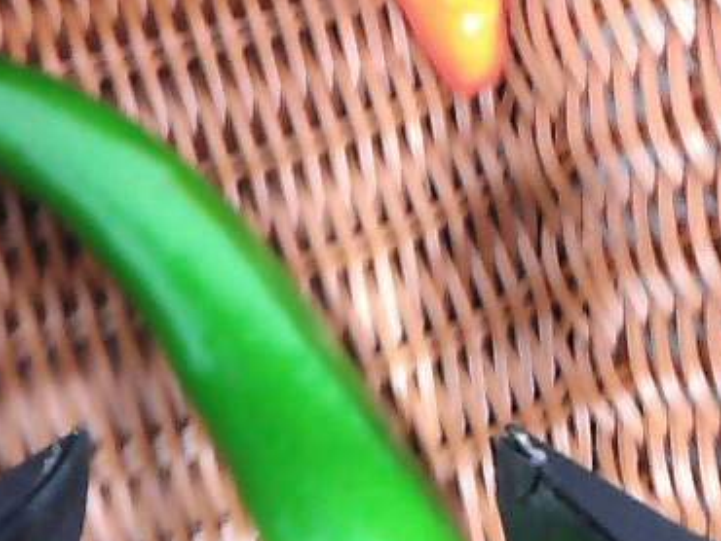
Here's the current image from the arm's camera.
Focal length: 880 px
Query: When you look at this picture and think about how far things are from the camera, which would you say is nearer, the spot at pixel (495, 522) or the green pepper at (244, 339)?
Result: the green pepper at (244, 339)
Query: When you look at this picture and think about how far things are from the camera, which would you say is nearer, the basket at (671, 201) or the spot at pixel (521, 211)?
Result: the basket at (671, 201)
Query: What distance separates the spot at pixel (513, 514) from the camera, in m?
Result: 0.121 m
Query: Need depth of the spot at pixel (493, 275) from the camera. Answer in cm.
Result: 17.4 cm
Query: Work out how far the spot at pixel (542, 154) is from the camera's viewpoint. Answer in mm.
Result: 168 mm
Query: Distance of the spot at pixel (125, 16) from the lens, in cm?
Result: 16.2 cm
